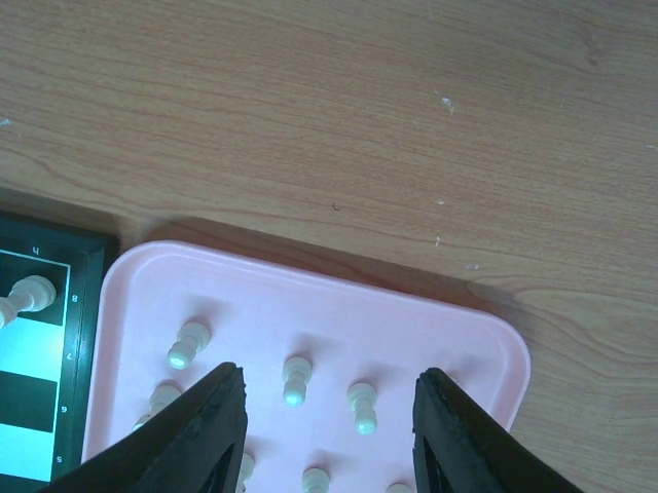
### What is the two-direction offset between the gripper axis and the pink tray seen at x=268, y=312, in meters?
left 0.034 meters, down 0.050 meters

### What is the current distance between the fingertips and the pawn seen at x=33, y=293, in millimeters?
162 millimeters

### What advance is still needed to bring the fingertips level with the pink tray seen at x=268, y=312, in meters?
0.102 meters

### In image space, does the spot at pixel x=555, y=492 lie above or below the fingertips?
below

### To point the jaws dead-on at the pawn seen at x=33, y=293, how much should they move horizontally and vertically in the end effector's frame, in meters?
left 0.138 meters, down 0.026 meters

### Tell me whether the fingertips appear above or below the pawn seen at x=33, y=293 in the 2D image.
below

